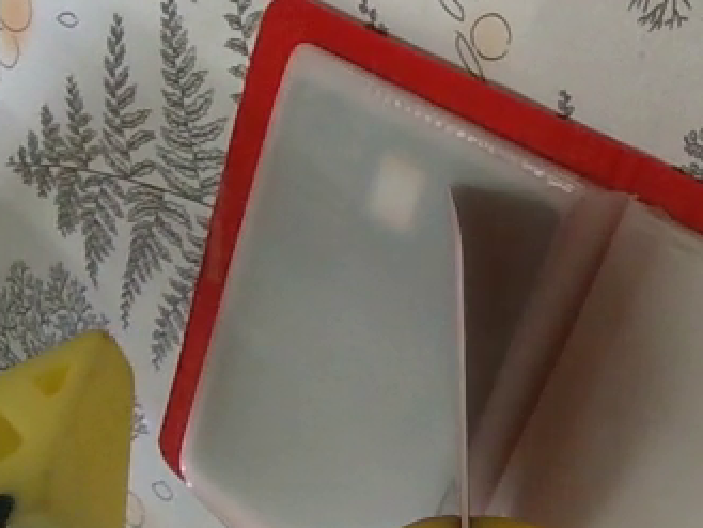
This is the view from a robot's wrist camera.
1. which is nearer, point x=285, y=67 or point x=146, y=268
point x=285, y=67
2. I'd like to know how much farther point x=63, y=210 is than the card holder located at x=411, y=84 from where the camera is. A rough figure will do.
approximately 7 centimetres
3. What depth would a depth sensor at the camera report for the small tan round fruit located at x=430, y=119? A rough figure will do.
I can't tell, because I don't see any small tan round fruit.
